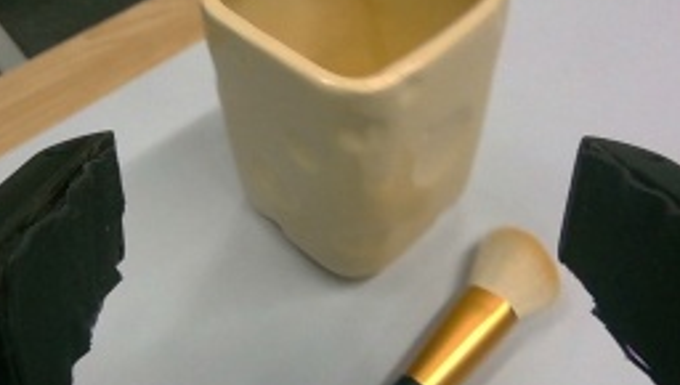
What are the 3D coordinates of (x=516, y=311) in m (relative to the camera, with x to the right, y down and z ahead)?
(0.064, 0.043, 0.221)

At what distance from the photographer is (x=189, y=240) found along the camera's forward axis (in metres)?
0.259

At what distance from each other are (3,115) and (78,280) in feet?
1.042

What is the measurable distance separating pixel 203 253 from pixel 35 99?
18.4 cm

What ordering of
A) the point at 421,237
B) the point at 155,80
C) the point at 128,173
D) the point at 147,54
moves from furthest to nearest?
the point at 147,54
the point at 155,80
the point at 128,173
the point at 421,237

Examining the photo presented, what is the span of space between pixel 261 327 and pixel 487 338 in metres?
0.086

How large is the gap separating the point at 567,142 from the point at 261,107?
0.171 meters

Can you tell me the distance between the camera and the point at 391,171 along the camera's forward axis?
0.620ft

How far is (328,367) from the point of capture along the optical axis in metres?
0.224

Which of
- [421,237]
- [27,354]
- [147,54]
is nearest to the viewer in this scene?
[27,354]

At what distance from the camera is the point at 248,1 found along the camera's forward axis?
0.674ft

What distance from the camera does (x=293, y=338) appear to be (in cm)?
23.0

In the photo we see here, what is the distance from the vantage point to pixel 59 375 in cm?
7.5

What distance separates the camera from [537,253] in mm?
227

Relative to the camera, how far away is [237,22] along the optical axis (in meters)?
0.177

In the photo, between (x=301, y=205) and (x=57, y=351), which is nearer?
(x=57, y=351)

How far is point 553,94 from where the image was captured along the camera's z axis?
31.4cm

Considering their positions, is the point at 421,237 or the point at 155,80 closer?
the point at 421,237

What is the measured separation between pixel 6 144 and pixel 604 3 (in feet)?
1.226

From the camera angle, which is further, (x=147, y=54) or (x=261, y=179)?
(x=147, y=54)

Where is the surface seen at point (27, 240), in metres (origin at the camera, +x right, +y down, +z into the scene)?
(-0.038, 0.006, 0.067)

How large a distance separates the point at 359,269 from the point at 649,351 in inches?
6.00

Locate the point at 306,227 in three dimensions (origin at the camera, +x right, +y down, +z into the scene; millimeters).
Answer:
(-14, 13, 227)
